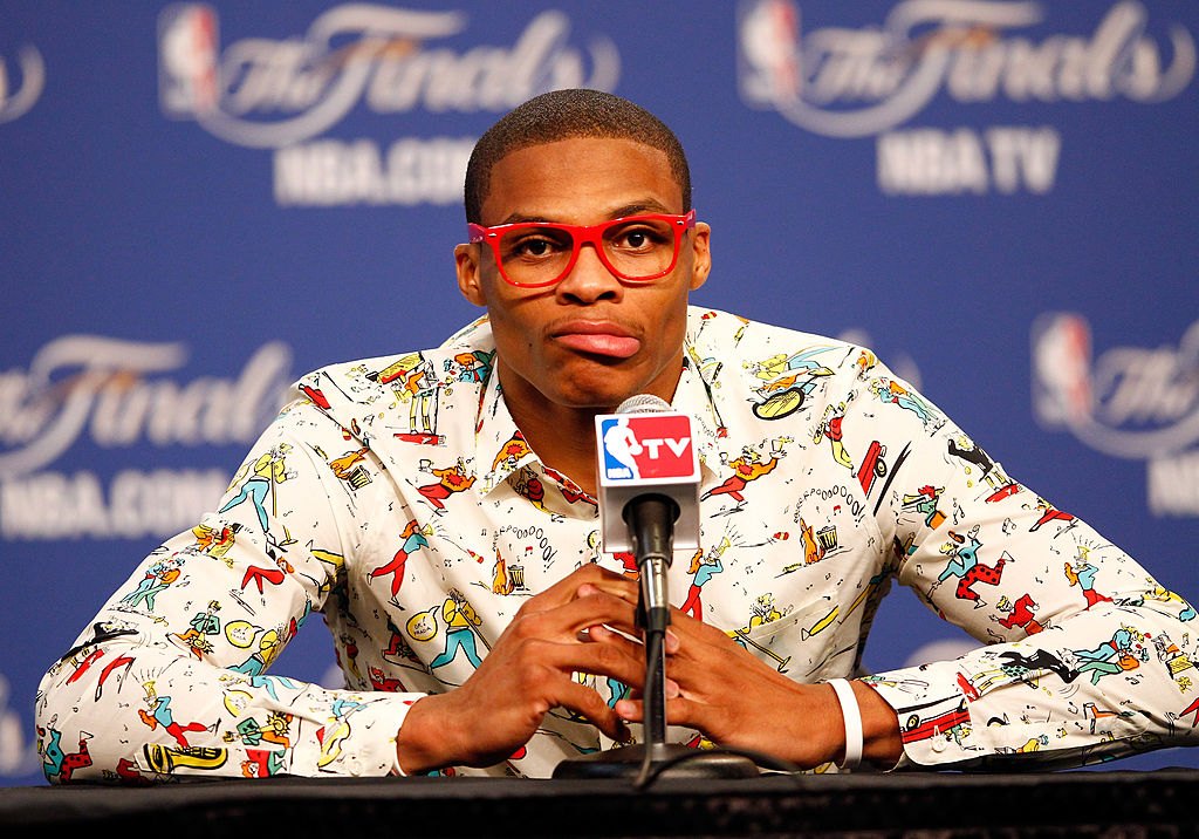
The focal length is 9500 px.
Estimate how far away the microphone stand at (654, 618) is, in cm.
570.2
